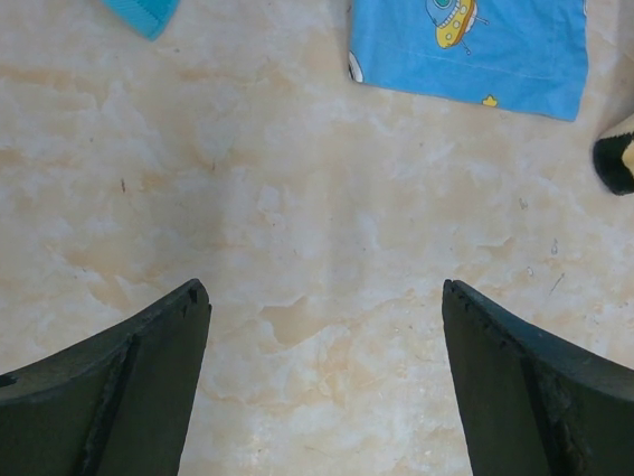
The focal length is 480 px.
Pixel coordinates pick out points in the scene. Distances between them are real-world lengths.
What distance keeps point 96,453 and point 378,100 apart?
28.4 centimetres

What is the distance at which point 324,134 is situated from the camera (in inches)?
12.39

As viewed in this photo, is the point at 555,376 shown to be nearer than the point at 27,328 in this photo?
Yes

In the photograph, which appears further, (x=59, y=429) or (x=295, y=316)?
(x=295, y=316)

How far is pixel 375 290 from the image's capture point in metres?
0.316

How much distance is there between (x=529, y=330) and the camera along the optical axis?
0.104 m

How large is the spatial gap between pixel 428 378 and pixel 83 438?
276 mm

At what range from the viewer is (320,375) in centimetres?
31.0

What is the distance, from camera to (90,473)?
0.248ft

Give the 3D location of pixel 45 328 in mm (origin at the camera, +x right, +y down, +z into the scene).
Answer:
(-162, 54, 289)

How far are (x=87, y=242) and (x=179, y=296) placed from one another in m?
0.193

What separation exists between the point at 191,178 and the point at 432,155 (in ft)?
0.520

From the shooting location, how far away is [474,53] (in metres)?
0.327

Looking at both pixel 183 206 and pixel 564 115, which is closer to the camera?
pixel 183 206

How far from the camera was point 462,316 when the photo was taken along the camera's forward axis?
12.9 cm

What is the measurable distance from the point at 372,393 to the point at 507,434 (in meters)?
0.224

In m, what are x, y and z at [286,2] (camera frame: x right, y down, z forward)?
(-0.020, -0.154, 0.314)

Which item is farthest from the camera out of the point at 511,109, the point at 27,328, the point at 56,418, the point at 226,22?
the point at 511,109

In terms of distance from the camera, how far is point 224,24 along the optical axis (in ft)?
1.013

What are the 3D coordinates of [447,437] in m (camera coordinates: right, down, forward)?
(0.087, 0.132, 0.319)

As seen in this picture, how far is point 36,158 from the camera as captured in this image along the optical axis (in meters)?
0.291

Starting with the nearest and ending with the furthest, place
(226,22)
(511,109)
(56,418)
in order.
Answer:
1. (56,418)
2. (226,22)
3. (511,109)

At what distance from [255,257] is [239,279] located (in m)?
0.017
